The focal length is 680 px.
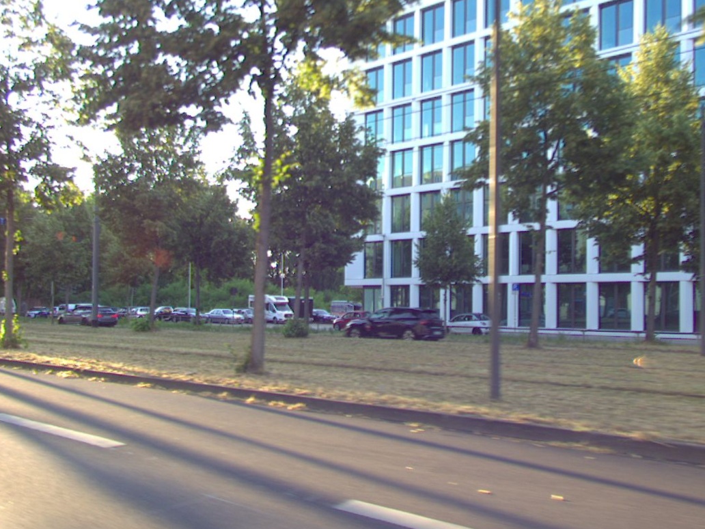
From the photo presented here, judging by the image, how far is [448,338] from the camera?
24903 mm

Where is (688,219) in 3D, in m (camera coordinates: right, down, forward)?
(12.91, -1.66, 26.60)

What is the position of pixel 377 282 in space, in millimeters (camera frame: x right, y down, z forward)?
(1918, 1367, 53612)

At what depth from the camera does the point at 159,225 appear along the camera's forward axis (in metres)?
30.2

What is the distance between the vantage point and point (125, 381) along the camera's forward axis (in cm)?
1183

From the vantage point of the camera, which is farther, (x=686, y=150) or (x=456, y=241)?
(x=456, y=241)

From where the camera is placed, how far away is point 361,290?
5524cm

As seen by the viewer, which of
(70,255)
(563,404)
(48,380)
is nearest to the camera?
(563,404)

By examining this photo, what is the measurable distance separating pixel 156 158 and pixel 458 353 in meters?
19.0

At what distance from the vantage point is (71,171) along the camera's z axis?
18.1 meters

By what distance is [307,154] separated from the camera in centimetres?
2514

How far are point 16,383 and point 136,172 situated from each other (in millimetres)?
22184

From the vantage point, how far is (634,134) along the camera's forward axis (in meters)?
20.8

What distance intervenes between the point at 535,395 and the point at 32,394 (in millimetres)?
7818

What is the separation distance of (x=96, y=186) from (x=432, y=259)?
17.3 metres

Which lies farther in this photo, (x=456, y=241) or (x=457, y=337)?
(x=456, y=241)

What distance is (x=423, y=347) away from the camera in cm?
2182

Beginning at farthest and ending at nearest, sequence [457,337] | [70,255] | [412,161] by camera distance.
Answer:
[412,161] → [70,255] → [457,337]

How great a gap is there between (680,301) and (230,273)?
28356 mm

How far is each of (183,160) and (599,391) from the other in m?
26.3

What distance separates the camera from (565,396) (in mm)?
9709

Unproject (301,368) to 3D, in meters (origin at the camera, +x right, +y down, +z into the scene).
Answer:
(-1.10, 2.17, 14.58)

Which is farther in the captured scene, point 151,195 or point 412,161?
point 412,161
